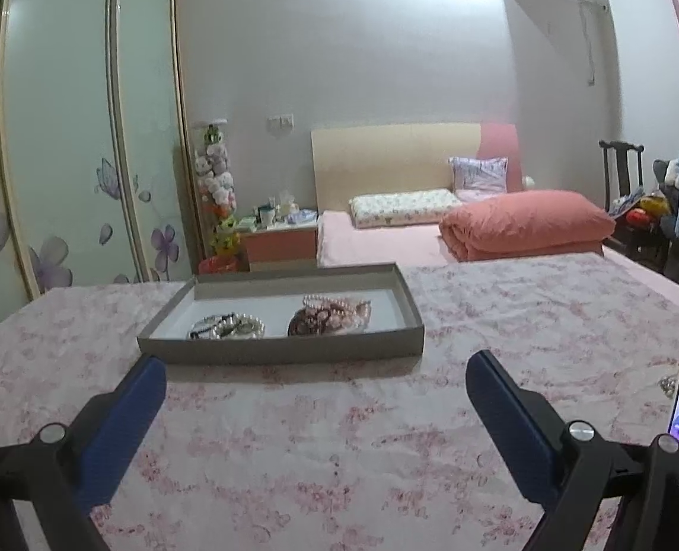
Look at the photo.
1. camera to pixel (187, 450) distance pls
I'd say 26.1 cm.
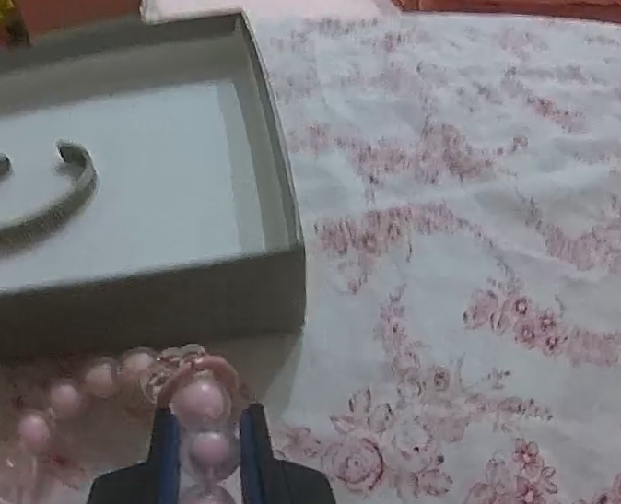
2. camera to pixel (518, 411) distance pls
I'd say 15.7 cm.
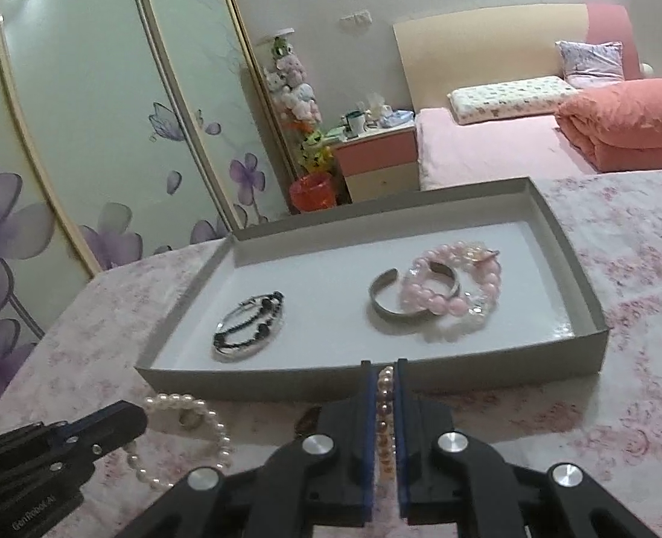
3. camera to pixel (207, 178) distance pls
I'd say 162.4 cm.
